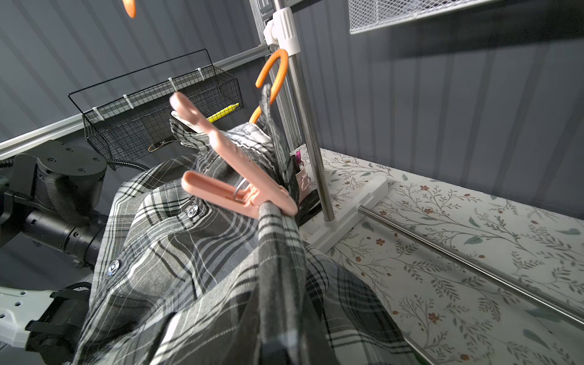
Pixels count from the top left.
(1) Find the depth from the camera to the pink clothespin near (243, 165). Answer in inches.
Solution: 3.8 inches
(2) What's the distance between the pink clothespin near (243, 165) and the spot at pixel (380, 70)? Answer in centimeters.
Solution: 53.1 centimeters
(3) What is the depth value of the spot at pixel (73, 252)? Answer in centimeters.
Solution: 24.4 centimeters
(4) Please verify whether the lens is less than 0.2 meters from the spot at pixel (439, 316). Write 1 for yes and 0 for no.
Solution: 0
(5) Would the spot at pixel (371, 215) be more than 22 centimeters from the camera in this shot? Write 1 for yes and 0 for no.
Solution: 1
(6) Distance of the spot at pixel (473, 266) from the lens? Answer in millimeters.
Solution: 308 millimeters
